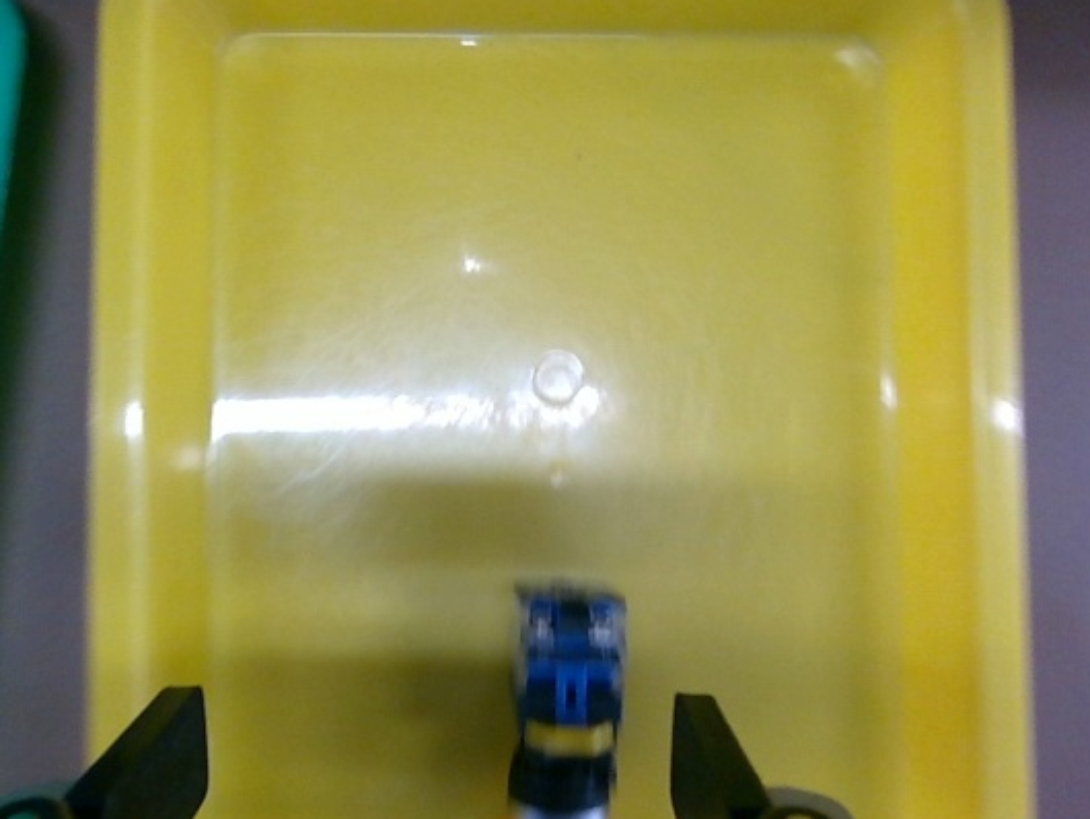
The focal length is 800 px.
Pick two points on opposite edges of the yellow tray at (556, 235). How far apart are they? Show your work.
Physical size ≈ 26.7 cm
Edge pixels: (91, 419), (1023, 419)
Apparent size = 1023 - 91 = 932 px
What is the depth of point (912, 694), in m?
0.250
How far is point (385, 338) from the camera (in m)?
0.251
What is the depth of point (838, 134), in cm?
26.1
